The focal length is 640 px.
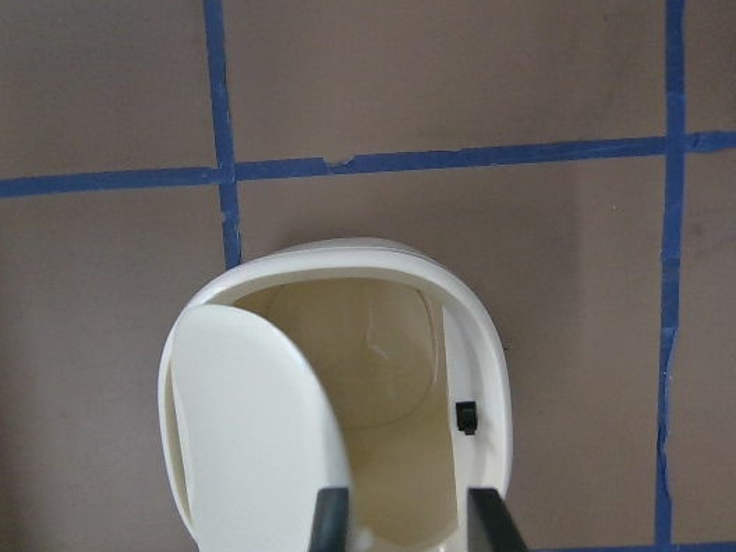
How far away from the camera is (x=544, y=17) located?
342 millimetres

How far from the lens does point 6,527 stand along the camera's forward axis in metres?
0.392

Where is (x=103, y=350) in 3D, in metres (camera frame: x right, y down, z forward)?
(-0.154, 0.043, 0.373)

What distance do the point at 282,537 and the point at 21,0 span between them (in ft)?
1.022

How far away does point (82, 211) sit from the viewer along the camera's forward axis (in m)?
0.360

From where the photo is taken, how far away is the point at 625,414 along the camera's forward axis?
0.374 m

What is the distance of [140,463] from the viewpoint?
38.3 centimetres

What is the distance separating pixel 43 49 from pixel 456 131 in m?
0.226

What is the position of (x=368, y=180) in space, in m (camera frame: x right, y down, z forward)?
(0.000, -0.053, 0.356)

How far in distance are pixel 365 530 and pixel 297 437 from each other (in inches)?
3.91

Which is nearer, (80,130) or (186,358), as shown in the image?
(186,358)

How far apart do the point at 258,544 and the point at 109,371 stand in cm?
20.6

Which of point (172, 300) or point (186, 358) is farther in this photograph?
point (172, 300)

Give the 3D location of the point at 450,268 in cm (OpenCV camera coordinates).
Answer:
(4.7, -0.4, 36.4)

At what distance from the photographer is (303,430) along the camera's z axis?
0.614 ft

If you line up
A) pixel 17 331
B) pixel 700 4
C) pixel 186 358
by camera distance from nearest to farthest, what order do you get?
pixel 186 358, pixel 700 4, pixel 17 331

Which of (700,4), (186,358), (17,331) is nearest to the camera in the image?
(186,358)

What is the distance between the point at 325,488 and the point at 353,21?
0.871ft

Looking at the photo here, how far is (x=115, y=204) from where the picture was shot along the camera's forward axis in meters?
0.360

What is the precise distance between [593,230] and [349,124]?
14.7cm

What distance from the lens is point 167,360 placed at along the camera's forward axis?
9.43 inches

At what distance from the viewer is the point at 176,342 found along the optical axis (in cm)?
22.4

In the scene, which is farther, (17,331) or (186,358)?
(17,331)
